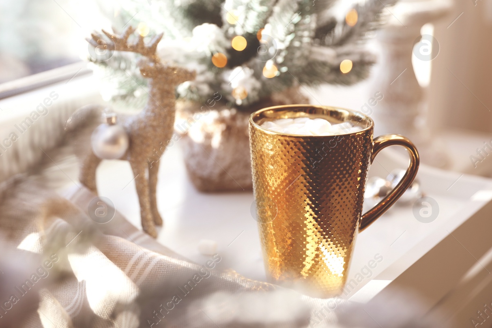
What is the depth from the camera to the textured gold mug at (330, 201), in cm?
46.1
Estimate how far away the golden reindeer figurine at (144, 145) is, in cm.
63.8
